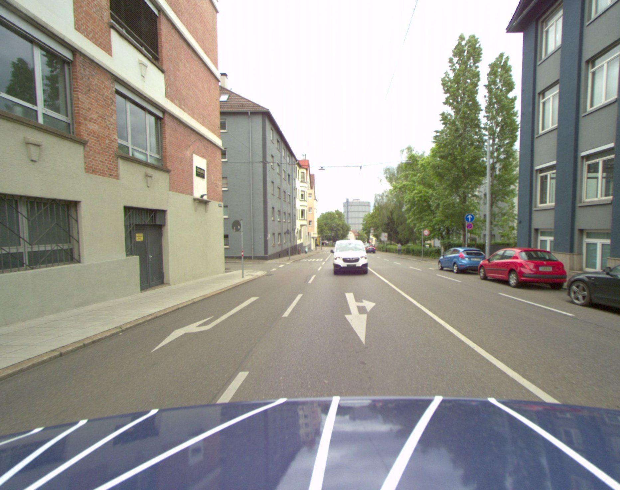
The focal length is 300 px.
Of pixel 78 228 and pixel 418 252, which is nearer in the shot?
pixel 78 228

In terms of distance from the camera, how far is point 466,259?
1539 centimetres

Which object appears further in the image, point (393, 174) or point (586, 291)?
point (393, 174)

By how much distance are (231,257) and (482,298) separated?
23779 millimetres

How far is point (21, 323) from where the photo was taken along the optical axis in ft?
22.2

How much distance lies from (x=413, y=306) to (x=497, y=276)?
6193mm

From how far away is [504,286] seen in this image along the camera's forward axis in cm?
1170

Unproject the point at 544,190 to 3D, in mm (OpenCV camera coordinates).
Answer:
(12923, -3008, 15446)

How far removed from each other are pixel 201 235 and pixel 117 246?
5.48m

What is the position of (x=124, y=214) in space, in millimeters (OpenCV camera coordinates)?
(-5807, -953, 10202)

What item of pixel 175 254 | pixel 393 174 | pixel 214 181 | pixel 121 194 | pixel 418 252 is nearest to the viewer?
pixel 121 194

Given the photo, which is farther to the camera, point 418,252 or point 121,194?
point 418,252

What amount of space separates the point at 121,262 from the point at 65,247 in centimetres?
176

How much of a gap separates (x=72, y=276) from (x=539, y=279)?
13.7 meters

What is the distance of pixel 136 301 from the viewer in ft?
32.1

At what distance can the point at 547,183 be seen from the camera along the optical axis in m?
15.4

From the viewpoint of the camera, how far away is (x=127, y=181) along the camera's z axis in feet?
32.7

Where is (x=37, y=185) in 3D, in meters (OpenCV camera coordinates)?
(-5.86, -1.30, 7.18)

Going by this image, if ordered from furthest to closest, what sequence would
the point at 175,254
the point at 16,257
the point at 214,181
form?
the point at 214,181, the point at 175,254, the point at 16,257

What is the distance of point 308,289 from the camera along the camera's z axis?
452 inches

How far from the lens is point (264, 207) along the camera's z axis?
28.5 meters

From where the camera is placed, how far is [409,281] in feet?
41.9

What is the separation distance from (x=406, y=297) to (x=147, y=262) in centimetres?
901
